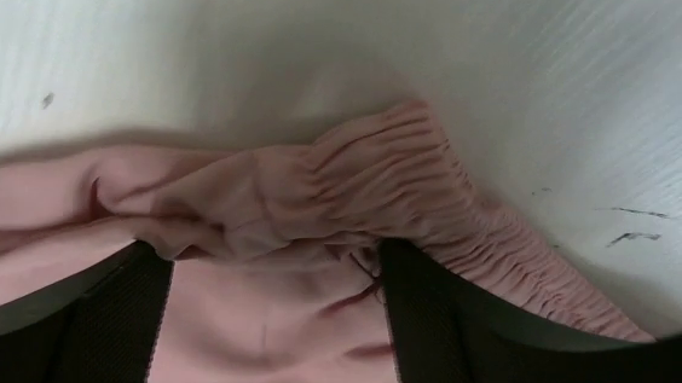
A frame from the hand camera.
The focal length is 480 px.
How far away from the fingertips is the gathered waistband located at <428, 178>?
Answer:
5.3 cm
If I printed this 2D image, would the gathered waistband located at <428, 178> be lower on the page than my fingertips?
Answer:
no
